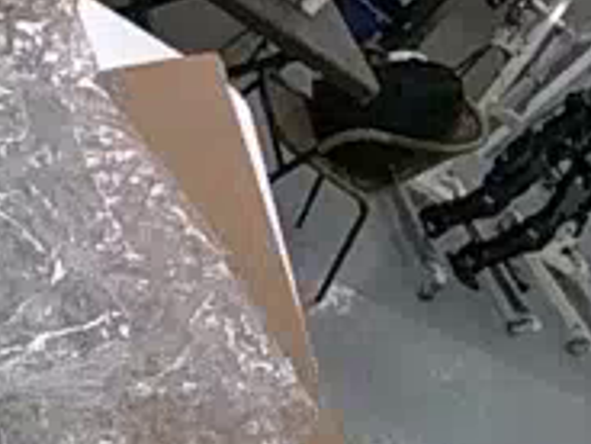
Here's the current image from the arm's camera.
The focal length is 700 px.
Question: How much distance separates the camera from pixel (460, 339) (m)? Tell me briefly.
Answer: Along the camera's viewing axis, pixel (460, 339) is 2.98 metres out.

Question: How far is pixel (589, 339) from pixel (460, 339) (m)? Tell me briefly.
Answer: Pixel (589, 339) and pixel (460, 339) sit about 1.11 metres from each other.

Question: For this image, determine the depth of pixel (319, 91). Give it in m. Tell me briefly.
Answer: From the viewpoint of this photo, pixel (319, 91) is 2.04 metres away.

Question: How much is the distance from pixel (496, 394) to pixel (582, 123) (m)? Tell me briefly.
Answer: The vector from pixel (496, 394) to pixel (582, 123) has a length of 1.11 metres.

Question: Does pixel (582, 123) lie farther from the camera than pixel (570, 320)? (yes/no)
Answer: No

